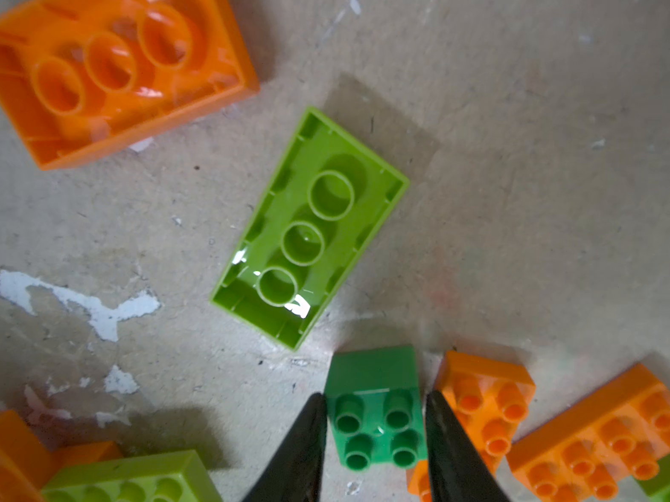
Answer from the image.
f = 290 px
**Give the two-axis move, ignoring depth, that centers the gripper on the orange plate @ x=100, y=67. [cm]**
left: 7.0 cm / up: 9.3 cm

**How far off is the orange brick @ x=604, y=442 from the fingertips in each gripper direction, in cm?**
right: 8.4 cm / down: 2.0 cm / forward: 0.3 cm

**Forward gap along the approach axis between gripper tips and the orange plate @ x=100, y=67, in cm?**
~2.0 cm

